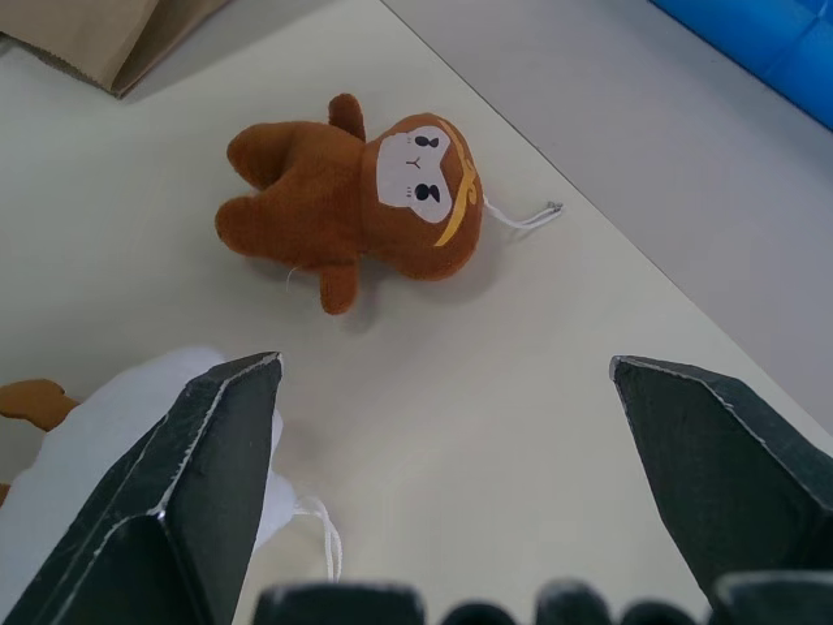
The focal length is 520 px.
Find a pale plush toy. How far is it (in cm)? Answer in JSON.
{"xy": [397, 198], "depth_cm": 20.1}
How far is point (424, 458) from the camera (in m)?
0.202
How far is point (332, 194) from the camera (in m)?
0.198
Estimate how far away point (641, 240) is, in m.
0.278
